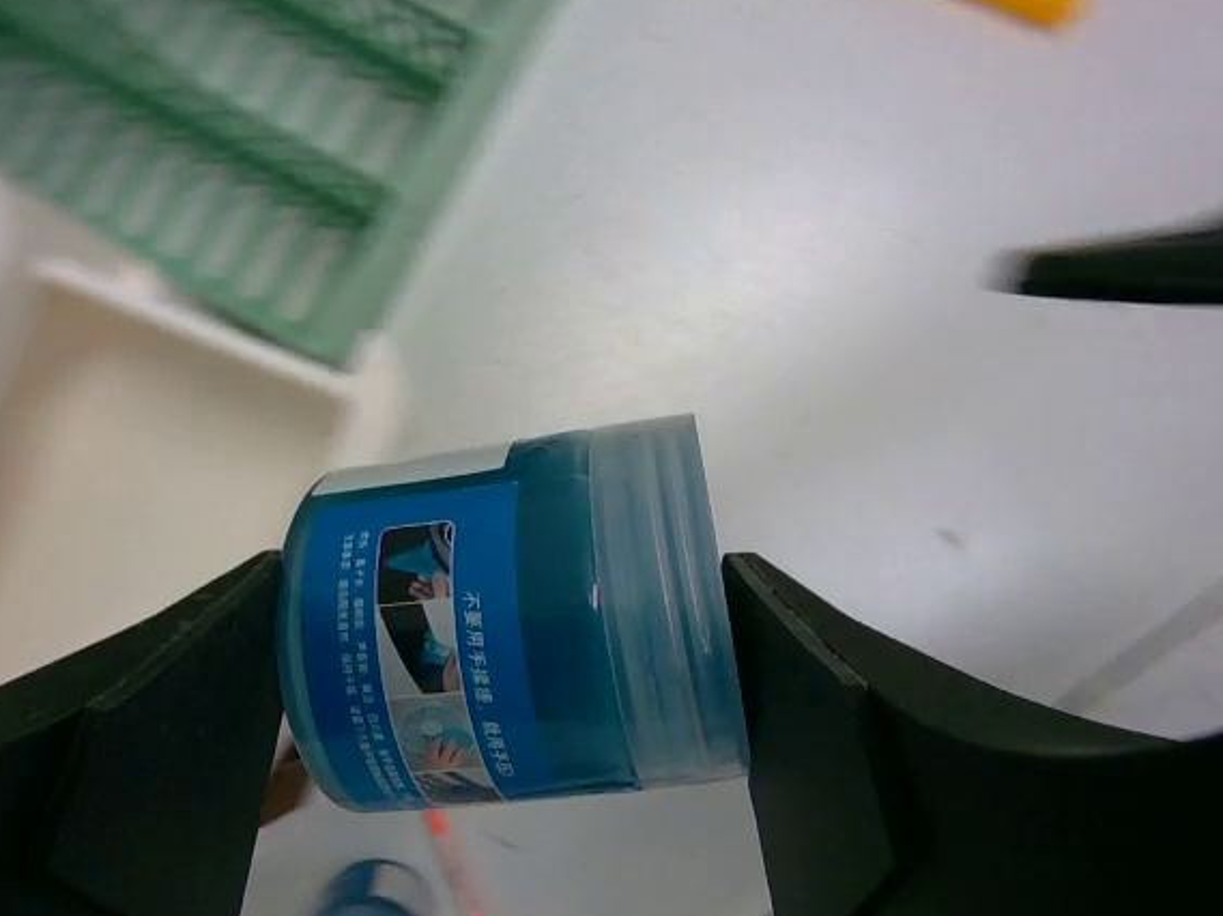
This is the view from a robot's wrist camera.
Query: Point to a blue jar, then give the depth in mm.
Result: (x=557, y=596), 118 millimeters
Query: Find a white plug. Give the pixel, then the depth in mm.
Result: not in the image
